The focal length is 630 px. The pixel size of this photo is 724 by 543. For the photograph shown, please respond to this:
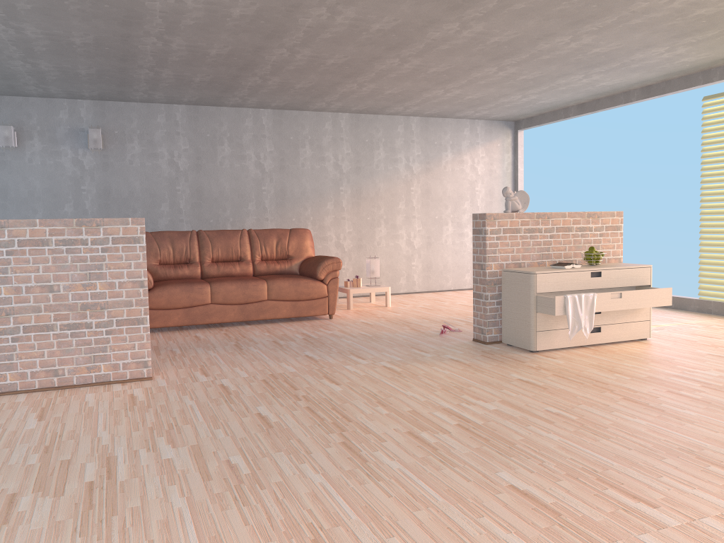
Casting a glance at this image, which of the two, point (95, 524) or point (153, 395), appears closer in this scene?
point (95, 524)

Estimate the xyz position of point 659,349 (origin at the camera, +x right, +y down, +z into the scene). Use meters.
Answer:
(2.24, 0.59, 4.72)

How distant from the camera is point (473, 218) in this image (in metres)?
5.15

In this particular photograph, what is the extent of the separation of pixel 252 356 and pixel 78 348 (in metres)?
1.27

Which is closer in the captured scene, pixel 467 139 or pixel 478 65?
pixel 478 65

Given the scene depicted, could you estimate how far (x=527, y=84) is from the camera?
6.82 meters

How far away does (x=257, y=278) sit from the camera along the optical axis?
6.53 metres

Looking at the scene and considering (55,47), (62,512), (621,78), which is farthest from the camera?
(621,78)

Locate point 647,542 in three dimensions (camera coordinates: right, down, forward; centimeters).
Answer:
(87, 83, 191)

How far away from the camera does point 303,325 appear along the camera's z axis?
6212mm

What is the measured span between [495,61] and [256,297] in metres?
3.21

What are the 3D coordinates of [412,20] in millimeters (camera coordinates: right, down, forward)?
(371, -1841, 4605)

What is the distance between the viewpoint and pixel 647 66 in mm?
6139

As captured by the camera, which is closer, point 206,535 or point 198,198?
point 206,535

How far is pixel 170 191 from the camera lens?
7.56 meters

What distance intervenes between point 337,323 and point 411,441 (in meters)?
3.51

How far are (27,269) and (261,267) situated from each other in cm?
321

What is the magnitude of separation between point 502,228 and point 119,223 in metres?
2.87

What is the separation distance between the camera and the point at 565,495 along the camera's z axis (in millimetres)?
2250

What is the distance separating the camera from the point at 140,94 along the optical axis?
6922 mm

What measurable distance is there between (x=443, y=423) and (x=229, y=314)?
3.55 meters

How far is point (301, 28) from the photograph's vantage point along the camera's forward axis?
4735 mm

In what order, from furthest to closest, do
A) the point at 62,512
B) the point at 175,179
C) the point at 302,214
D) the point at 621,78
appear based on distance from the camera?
the point at 302,214 > the point at 175,179 > the point at 621,78 > the point at 62,512
